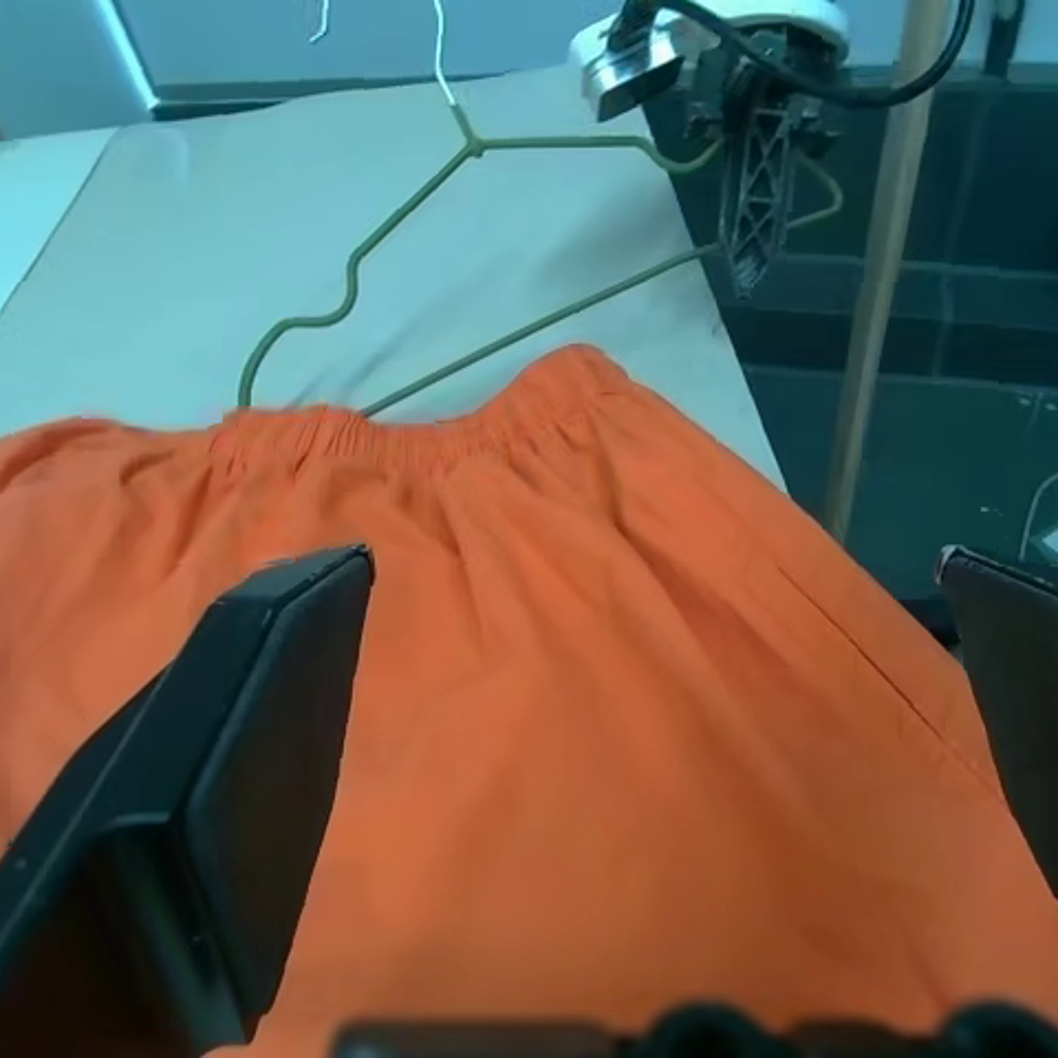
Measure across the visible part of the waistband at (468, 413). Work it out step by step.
Physical size ~ 16.4 cm
Edges: (226, 460), (630, 382)
Size in pixels = sqrt((630 - 226)**2 + (460 - 382)**2) = 411 px
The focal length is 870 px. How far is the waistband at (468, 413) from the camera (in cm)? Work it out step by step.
Distance from the camera = focal length * physical size / size in pixels = 870 * 16.4 / 411 = 34.7 cm
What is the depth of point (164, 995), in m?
0.065
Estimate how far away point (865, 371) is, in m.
0.857
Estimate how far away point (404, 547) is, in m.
0.306
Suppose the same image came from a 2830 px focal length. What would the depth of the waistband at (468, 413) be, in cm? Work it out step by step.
Distance from the camera = focal length * physical size / size in pixels = 2830 * 16.4 / 411 = 112.9 cm
